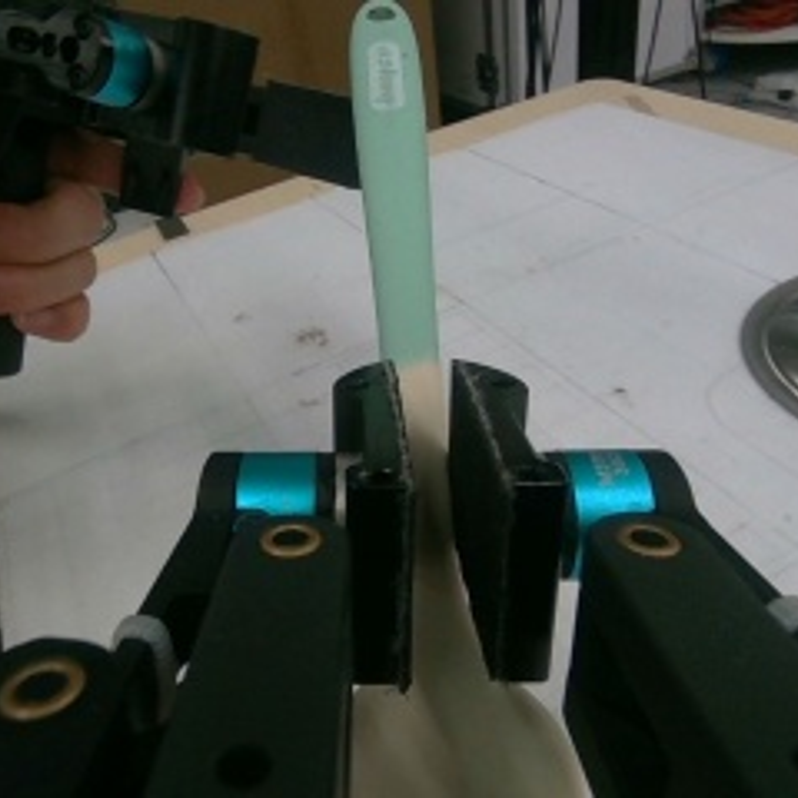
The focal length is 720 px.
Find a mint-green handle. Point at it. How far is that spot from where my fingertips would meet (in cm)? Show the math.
Where the fingertips would meet: pixel (405, 453), depth ≈ 11.2 cm
Mint-green handle: pixel (387, 68), depth ≈ 13.8 cm
Ahead = object depth − fingertip depth = 13.8 − 11.2 = 2.6 cm
Right of the fingertips ≈ -0.1 cm
Down from the fingertips ≈ -7.2 cm
Straight-line distance = √(ahead² + right² + down²) = √(2.6² + (-0.1)² + (-7.2)²) = 7.7 cm
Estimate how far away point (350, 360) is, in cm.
35.7
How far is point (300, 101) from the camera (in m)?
0.198
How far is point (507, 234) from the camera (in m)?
0.434
